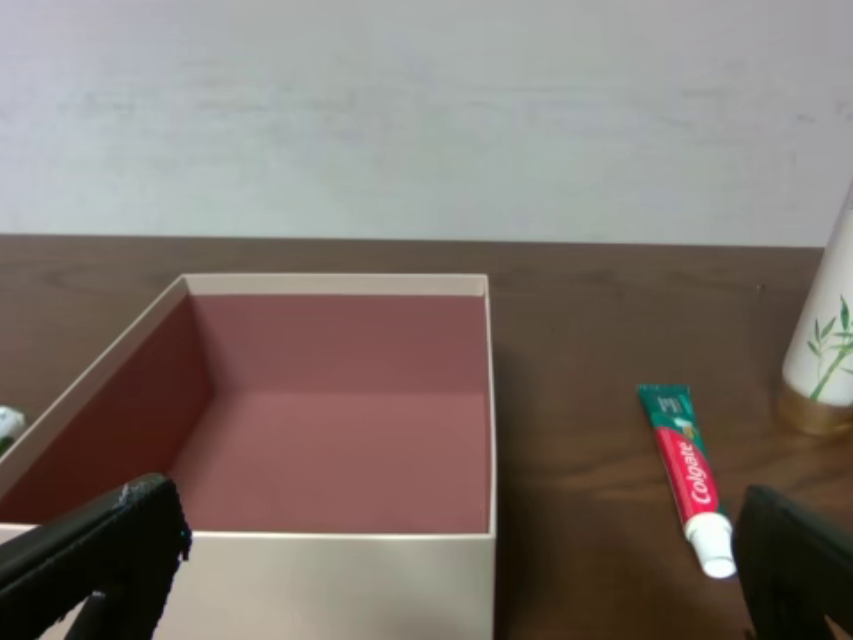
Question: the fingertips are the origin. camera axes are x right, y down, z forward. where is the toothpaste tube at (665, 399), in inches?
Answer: [5.5, 0.7, 10.9]

